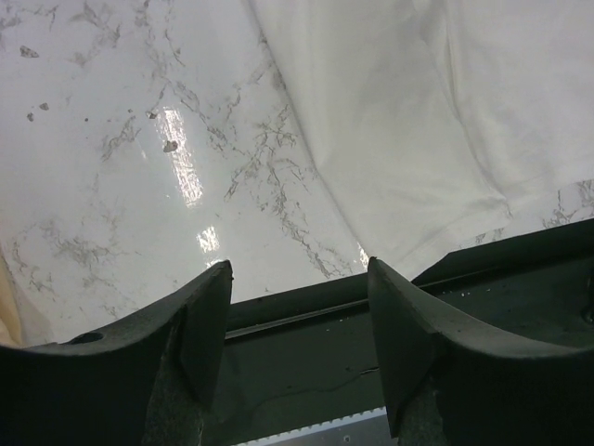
> how far away is the surface at (230, 349) from the camera in this shot
Give it in millimetres. Spell it out.
Three hundred twenty-eight millimetres.
> For this image, determine the depth of the surface at (178, 160). Give it in millimetres. Spell it out.
Two hundred seventy-one millimetres.
> Give the depth of the surface at (280, 150) relative to the camera. Give it in millimetres. Spell it out.
Two hundred seventy-eight millimetres.
> How far is the surface at (28, 324) from me, looking through this camera (millimetres)? Spell it out.
Two hundred ninety-eight millimetres.
> How far off is the surface at (334, 13) from whoever took this picture (millimetres)? Spell it out.
Two hundred fifty-two millimetres.
